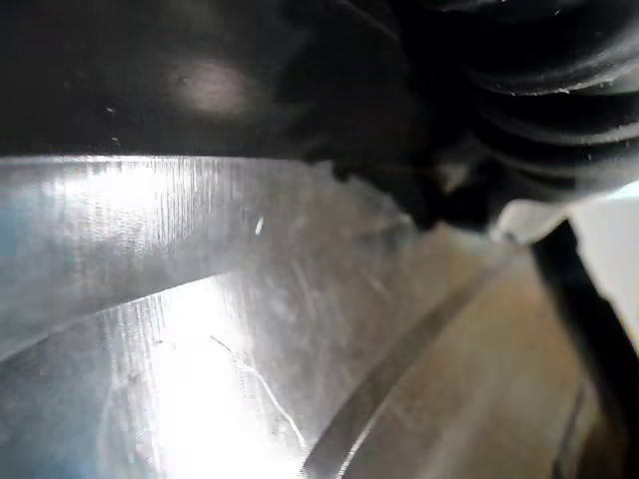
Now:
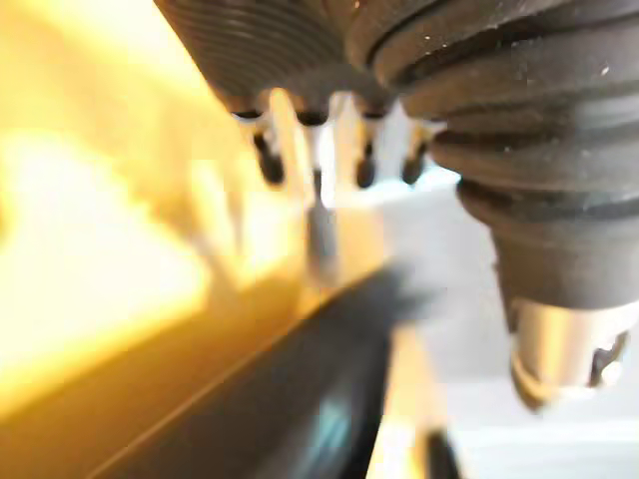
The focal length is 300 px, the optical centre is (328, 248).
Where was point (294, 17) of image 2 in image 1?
moved
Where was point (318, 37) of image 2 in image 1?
moved
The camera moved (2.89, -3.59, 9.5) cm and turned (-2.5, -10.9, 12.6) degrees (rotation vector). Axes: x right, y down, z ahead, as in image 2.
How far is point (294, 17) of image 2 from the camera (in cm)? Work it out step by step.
Match in image 1: it moved, so can't triangulate
Estimated depth ≈ 6.9 cm
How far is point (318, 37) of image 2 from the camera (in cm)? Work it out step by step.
Match in image 1: it moved, so can't triangulate
Estimated depth ≈ 7.2 cm
